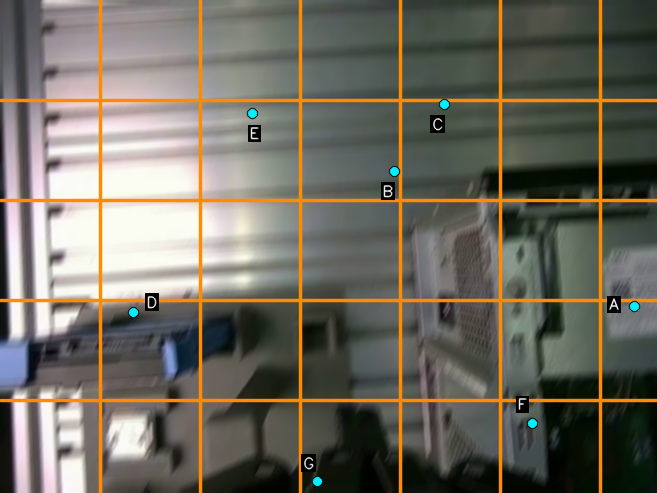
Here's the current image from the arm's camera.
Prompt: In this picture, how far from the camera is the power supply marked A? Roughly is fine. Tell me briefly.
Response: It's 9 inches away.

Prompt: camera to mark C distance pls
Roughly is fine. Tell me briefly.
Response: Roughly 15 inches from the viewpoint.

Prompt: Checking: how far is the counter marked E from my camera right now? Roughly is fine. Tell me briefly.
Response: Looks like 15 inches.

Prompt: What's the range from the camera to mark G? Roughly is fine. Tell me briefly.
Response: Depth: 4 inches.

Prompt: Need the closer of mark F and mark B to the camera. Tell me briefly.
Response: Mark F sits closer.

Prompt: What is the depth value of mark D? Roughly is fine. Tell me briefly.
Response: Looks like 14 inches.

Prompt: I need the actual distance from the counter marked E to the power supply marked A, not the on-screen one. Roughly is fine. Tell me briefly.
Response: Around 12 inches.

